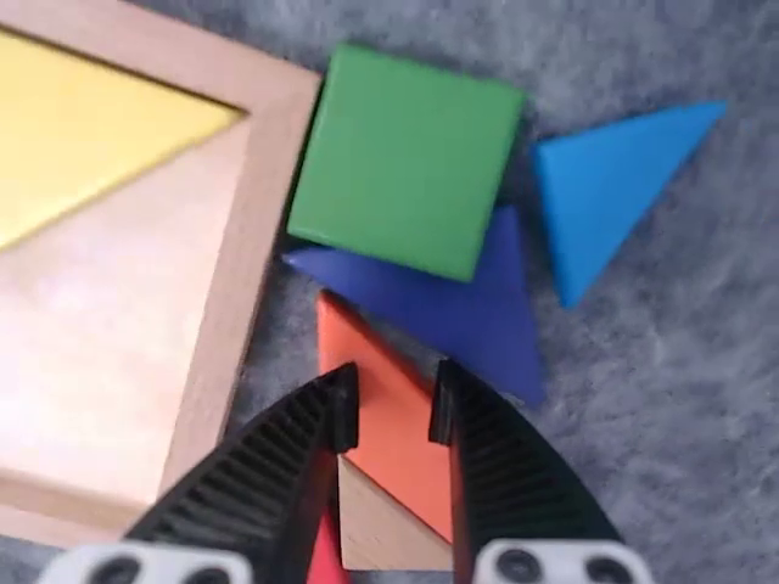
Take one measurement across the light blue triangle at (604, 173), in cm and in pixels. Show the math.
True size ~ 2.2 cm
Edges: (558, 138), (648, 207)
Size in the image = sqrt((648 - 558)**2 + (207 - 138)**2) = 113 px
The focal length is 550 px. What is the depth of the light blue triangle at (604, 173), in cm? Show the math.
Depth = focal length * true size / size in the image = 550 * 2.2 / 113 = 10.7 cm
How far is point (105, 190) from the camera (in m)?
0.106
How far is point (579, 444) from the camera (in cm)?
13.6
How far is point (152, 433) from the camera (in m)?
0.133
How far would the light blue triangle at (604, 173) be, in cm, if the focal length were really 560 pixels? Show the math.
Depth = focal length * true size / size in the image = 560 * 2.2 / 113 = 10.9 cm
